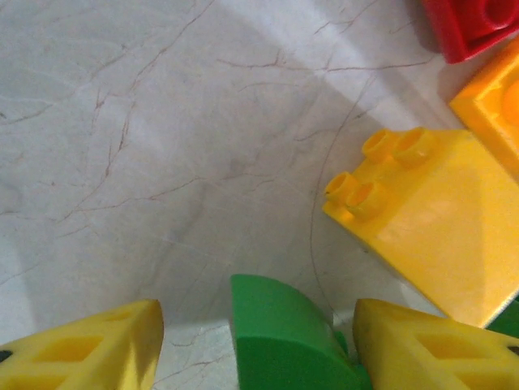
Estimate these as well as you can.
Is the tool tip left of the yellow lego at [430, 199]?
yes
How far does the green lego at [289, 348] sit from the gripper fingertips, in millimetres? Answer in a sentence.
The straight-line distance between the gripper tips and the green lego at [289, 348] is 24 mm.
